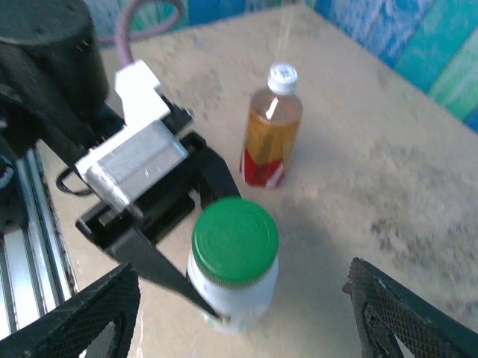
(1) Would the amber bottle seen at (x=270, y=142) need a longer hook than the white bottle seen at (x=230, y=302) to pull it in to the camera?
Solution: yes
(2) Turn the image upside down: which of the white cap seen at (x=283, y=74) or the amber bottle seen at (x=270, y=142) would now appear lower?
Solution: the white cap
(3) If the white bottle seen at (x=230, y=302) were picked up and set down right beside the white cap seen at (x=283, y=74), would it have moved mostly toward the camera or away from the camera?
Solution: away from the camera
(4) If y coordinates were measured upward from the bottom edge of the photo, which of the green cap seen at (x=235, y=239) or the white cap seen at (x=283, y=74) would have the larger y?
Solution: the white cap
